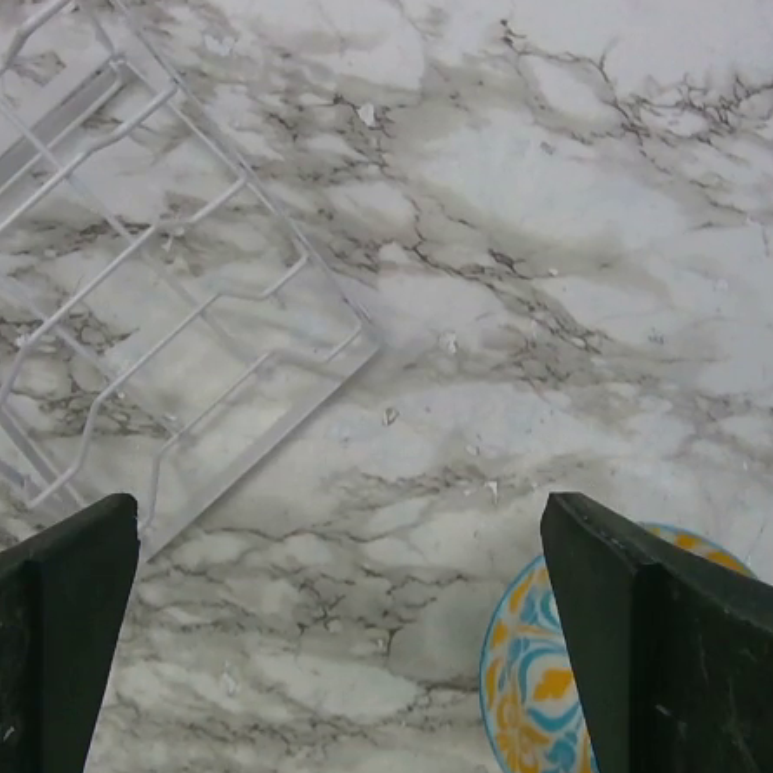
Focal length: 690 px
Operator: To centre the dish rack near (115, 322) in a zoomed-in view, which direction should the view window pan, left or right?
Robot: left
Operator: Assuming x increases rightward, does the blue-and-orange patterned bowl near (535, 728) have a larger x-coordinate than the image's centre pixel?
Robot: yes
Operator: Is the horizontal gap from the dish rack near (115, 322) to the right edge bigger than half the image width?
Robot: yes
